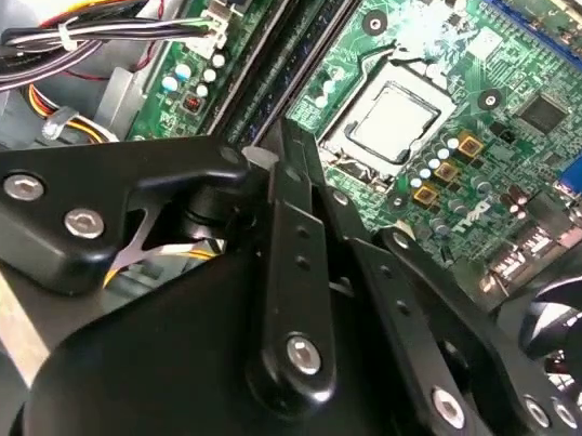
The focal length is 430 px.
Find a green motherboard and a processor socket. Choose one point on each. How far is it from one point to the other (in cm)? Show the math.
Green motherboard: pixel (524, 108), depth ≈ 22.3 cm
Processor socket: pixel (396, 110), depth ≈ 22.2 cm
Difference across the image ≈ 6.8 cm
Depth difference = 22.3 − 22.2 = 0.1 cm
Distance = √(difference across the image² + depth difference²) = √(6.8² + 0.1²) = 6.8 cm
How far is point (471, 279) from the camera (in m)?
0.274
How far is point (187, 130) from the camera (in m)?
0.238
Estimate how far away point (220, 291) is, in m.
0.078
